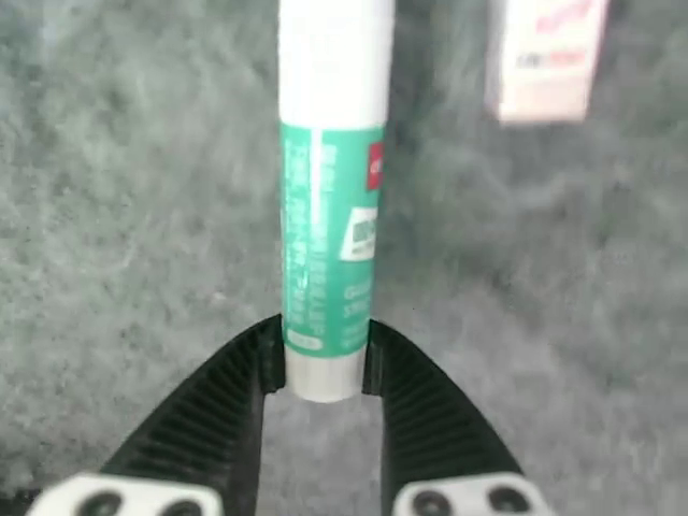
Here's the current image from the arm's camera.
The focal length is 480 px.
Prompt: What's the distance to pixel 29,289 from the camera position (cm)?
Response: Roughly 14.0 centimetres.

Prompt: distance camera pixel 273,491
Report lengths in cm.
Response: 18.0 centimetres from the camera.

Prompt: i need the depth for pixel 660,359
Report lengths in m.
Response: About 0.141 metres.

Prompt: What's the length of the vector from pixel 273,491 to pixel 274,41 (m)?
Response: Around 0.154 metres.

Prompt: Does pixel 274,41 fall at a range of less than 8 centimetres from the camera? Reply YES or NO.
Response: NO

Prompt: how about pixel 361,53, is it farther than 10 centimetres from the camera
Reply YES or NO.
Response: NO

